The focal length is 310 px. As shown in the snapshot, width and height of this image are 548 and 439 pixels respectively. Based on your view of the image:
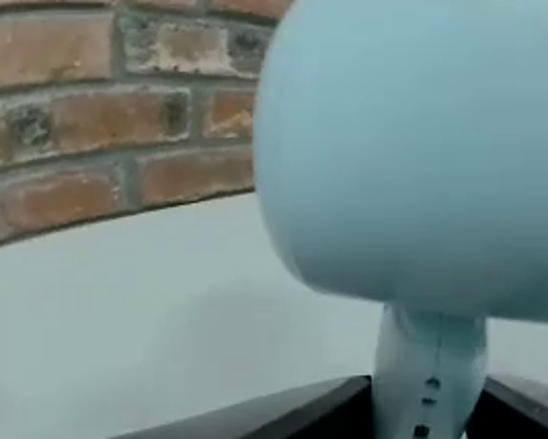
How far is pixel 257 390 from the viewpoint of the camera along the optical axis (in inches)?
7.71

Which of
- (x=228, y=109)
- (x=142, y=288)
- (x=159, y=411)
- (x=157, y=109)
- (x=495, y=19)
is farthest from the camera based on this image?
(x=228, y=109)

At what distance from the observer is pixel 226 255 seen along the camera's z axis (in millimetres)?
293

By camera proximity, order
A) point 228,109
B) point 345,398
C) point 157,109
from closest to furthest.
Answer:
point 345,398 < point 157,109 < point 228,109

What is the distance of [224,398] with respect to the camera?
190 millimetres

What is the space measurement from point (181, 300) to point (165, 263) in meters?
0.04

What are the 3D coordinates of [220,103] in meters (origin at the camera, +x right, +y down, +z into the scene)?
(-0.056, -0.112, 0.315)

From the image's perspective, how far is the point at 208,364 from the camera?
0.21 metres

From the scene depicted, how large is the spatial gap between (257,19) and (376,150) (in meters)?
0.31

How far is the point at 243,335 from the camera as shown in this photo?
227mm

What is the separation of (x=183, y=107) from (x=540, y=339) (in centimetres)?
40.5

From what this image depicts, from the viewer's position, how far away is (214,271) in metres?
0.27

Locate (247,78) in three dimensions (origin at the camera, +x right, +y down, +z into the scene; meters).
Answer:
(-0.033, -0.139, 0.314)

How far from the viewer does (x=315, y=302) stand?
0.835 ft

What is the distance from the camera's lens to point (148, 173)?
1.027ft

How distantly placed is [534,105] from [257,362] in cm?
21.9

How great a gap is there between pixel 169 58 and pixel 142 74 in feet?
0.09

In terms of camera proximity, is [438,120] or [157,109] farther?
[157,109]

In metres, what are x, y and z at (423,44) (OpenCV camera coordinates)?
(0.017, -0.023, 0.034)

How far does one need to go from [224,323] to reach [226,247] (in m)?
0.08

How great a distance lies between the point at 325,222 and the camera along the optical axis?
48 millimetres
